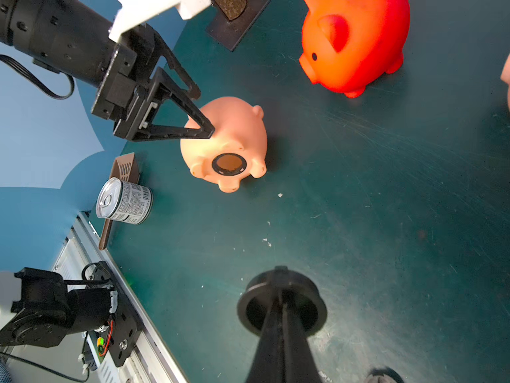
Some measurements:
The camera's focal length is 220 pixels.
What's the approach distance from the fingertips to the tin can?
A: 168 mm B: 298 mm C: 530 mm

B

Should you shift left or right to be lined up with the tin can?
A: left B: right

A

